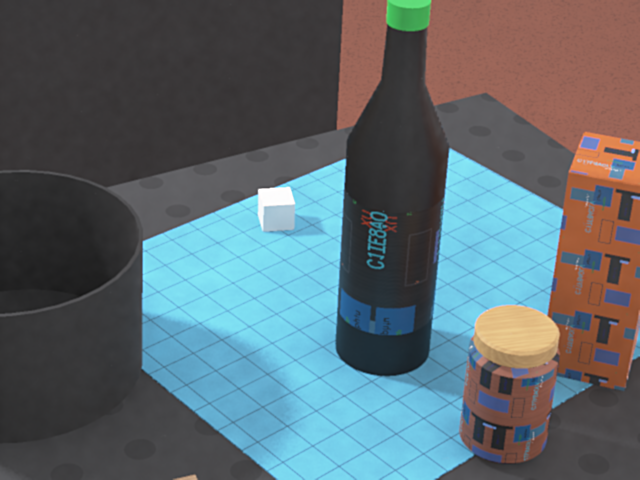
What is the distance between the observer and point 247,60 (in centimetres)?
179.0

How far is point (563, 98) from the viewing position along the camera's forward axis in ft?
11.761

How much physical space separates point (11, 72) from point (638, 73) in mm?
2387

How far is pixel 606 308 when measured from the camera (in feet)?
3.687

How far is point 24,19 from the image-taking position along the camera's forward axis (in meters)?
1.608

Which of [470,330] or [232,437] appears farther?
[470,330]

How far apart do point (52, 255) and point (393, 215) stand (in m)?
0.306

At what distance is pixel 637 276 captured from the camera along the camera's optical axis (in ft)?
3.613

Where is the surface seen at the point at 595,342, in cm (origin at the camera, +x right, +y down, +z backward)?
(21.2, 7.9, -114.3)

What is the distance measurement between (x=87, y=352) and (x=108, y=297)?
0.043 metres

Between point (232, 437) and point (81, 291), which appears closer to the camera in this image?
point (232, 437)

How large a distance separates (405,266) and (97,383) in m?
0.243

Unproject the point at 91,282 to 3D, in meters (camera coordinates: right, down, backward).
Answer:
(-0.187, 0.035, -1.217)

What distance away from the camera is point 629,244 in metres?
1.090

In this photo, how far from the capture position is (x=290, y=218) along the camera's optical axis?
4.360ft

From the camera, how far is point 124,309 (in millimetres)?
1082

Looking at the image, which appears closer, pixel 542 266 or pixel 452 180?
pixel 542 266
